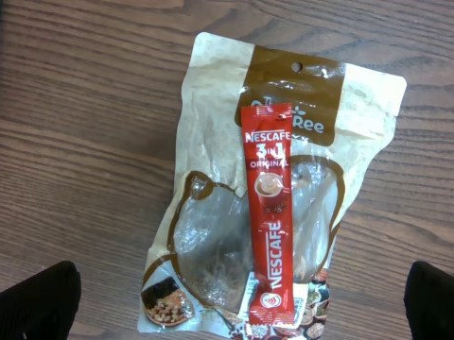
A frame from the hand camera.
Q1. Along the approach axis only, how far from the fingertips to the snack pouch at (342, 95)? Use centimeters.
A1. 14.8 centimeters

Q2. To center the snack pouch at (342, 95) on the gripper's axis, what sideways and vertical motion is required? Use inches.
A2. 2.9 inches right, 1.0 inches up

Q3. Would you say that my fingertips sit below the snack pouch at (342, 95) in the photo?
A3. yes

